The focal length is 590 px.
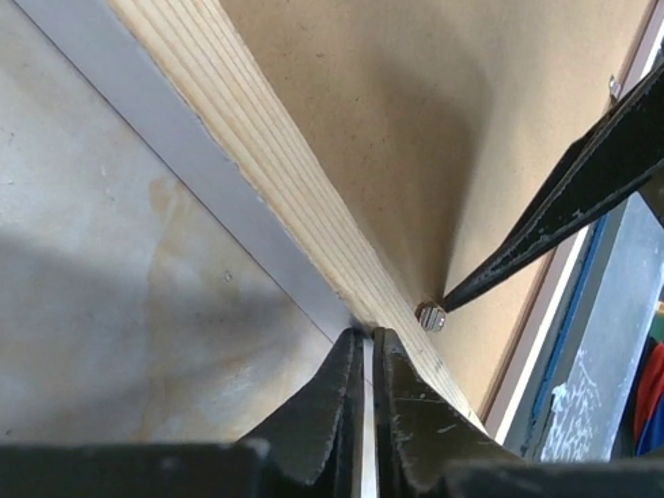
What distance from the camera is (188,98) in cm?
8.8

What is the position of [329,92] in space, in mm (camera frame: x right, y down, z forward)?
(0, -36, 136)

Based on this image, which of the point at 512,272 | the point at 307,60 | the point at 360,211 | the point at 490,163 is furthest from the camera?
the point at 490,163

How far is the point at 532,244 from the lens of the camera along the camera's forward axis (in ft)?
0.545

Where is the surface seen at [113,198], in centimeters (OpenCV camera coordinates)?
(-3.7, -0.9, 10.3)

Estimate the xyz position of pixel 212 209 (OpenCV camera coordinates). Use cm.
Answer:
(-2.4, -0.8, 12.0)

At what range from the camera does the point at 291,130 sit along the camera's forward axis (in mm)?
107

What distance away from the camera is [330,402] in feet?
0.308

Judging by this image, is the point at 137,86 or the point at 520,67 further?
the point at 520,67

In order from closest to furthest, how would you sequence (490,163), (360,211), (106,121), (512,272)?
(106,121)
(360,211)
(512,272)
(490,163)

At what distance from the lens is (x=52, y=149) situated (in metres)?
0.093

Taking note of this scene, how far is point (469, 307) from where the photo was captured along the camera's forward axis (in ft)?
0.743

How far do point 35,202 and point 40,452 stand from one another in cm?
6.8

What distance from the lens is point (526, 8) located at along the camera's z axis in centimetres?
21.3

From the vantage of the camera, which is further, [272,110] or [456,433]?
[272,110]

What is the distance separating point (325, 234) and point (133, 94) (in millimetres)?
46

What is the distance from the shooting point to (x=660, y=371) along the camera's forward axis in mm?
1148

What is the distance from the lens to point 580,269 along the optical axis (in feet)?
1.293

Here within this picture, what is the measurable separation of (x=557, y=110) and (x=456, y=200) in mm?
94

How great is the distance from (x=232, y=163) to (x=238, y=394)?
2.53 inches

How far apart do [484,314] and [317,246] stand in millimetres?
139

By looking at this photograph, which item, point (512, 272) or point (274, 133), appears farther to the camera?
point (512, 272)

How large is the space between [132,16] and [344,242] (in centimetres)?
6.5
